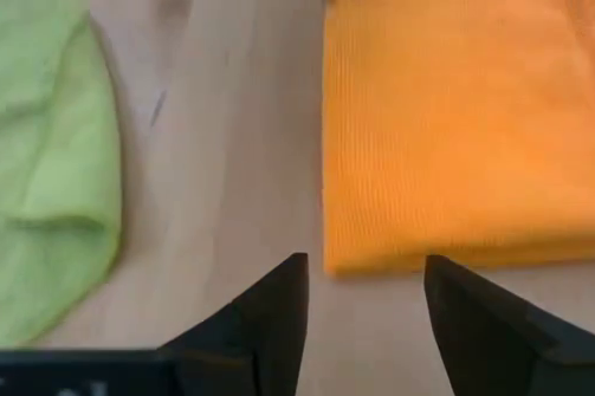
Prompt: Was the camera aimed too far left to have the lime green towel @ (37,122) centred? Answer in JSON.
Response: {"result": "no"}

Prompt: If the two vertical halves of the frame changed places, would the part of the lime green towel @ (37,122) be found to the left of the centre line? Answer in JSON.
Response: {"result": "no"}

